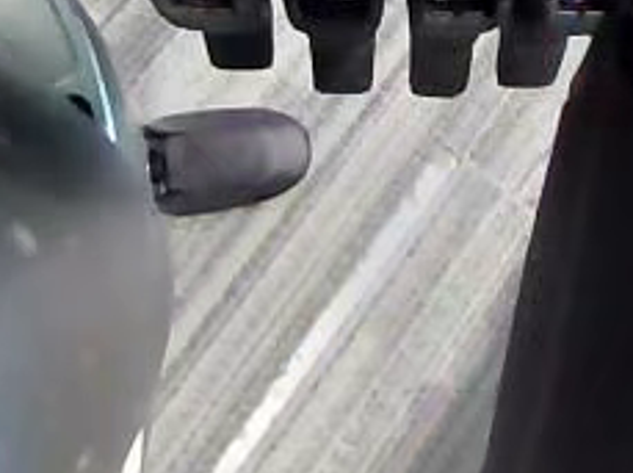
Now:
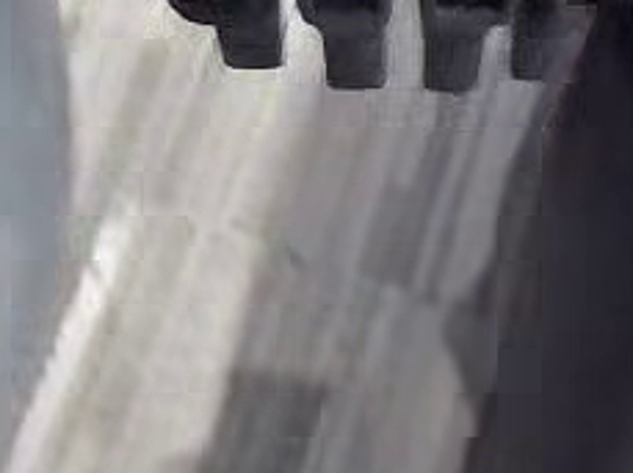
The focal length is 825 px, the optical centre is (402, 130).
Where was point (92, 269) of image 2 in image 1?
[406, 196]
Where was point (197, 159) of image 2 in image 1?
[516, 137]
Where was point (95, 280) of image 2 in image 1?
[405, 207]
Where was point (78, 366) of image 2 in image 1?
[368, 276]
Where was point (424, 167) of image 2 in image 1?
out of view
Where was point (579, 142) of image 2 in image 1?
on the gripper
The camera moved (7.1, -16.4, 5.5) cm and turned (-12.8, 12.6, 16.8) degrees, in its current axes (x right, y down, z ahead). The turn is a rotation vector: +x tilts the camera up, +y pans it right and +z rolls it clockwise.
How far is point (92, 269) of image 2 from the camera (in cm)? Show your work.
In image 1: (406, 196)
Lens distortion: small
Without the rotation = (406, 196) rotated by (12.8, -12.6, -16.8) degrees = (215, 35)
Shift in y = 35 - 269 = -234 px
Pixels from centre = 35 - 130 = -95 px
Depth = (focal length * move down - pixels from centre * move ahead) / shift = (825 * (-16.4) - (-95) * 5.5) / (-234) = (-13530 - (-522.5)) / (-234) = -13007.5 / (-234) = 55.6 cm
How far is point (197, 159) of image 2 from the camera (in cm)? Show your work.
In image 1: (516, 137)
Lens distortion: small
Without the rotation = (516, 137) rotated by (12.8, -12.6, -16.8) degrees = (306, -55)
Shift in y = -55 - 159 = -214 px
Pixels from centre = -55 - 130 = -185 px
Depth = (focal length * move down - pixels from centre * move ahead) / shift = (825 * (-16.4) - (-185) * 5.5) / (-214) = (-13530 - (-1017.5)) / (-214) = -12512.5 / (-214) = 58.5 cm
